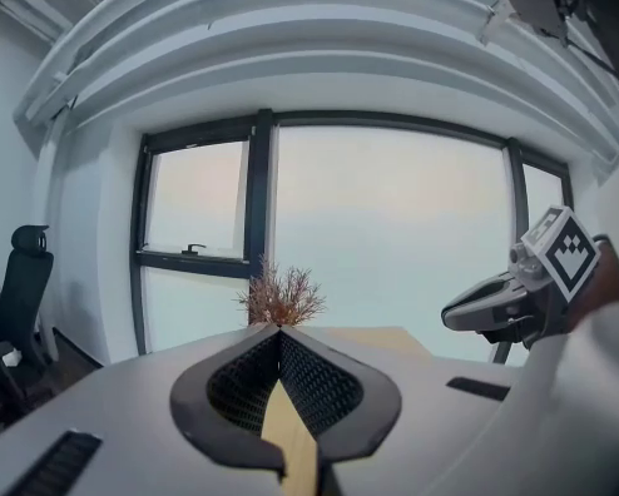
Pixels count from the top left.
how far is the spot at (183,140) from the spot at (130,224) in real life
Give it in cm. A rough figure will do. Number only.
68
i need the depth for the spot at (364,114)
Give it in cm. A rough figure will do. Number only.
92
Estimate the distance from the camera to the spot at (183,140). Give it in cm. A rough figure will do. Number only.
92
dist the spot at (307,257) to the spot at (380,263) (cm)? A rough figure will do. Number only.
39
